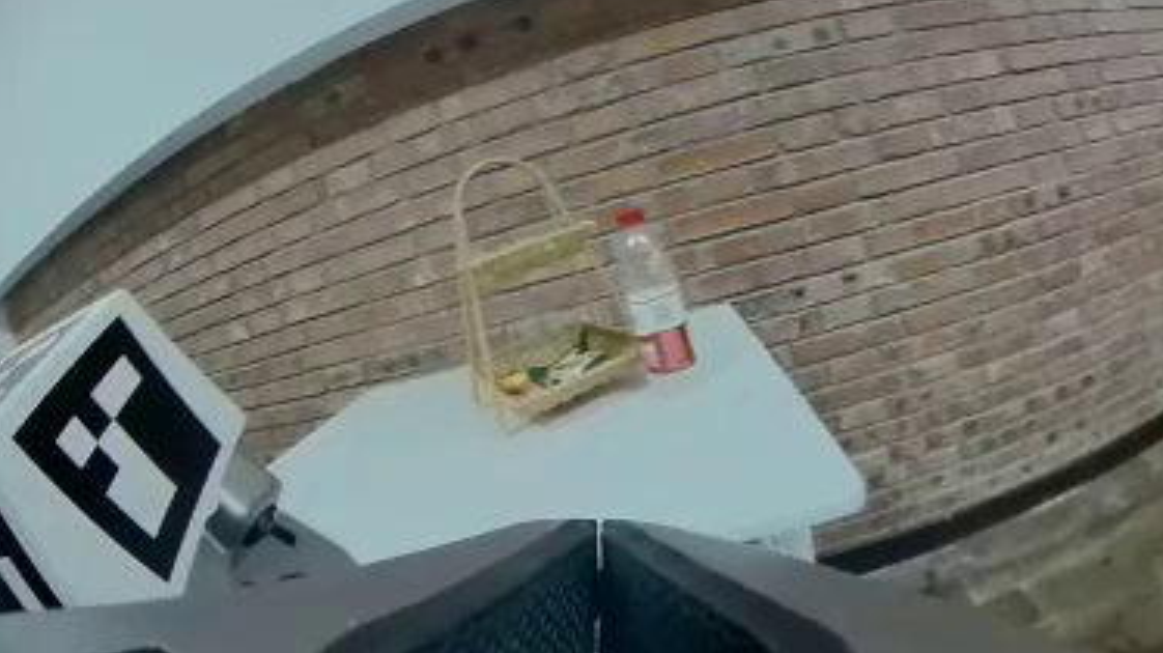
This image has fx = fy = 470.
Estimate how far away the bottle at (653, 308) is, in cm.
53.7
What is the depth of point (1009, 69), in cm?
73.4
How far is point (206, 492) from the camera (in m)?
0.10
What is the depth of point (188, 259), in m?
1.00
